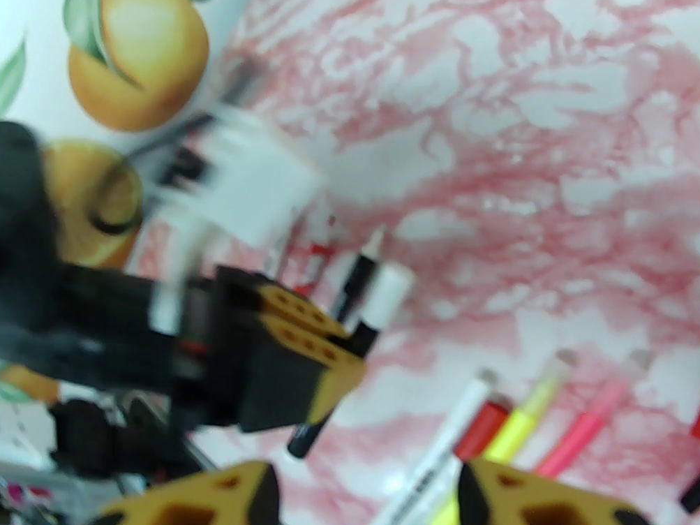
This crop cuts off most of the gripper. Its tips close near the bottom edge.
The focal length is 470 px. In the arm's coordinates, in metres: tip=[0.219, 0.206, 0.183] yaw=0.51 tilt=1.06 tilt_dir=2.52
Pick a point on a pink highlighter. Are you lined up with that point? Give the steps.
Pink highlighter: at (587, 427)
Spot straight below the gripper: (571, 453)
Offset right in the image: about 0.010 m
Offset up in the image: about 0.012 m
Image right, in the arm's axes = (cos(yaw), sin(yaw)) = (cos(0.51), sin(0.51)) = (0.873, 0.488)
Image up, in the arm's axes = (-sin(yaw), cos(yaw)) = (-0.488, 0.873)
Move = offset right * image right + offset up * image up = 0.010 * (0.873, 0.488) + 0.012 * (-0.488, 0.873) = (0.003, 0.015) m
Goal = tip + move = (0.219, 0.206) + (0.003, 0.015) = (0.222, 0.221) m
Length of the move = sqrt(0.003^2 + 0.015^2) = 0.015 m
Lined up (within 0.02 m)? 0.015 < 0.02, so yes
